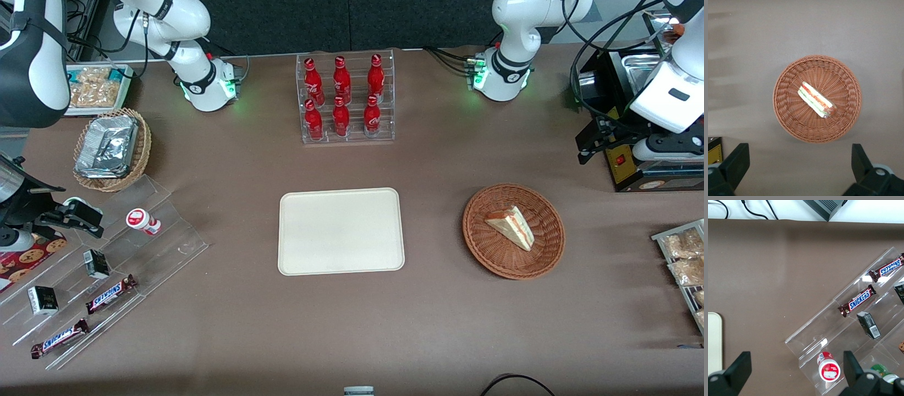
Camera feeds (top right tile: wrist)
1. Depth reading at the sandwich at <817, 99>? Answer in a sentence.
Along the camera's viewing axis, the sandwich at <817, 99> is 53 cm out.
2. How broad is the sandwich at <817, 99>? Answer in a sentence.
The breadth of the sandwich at <817, 99> is about 5 cm.
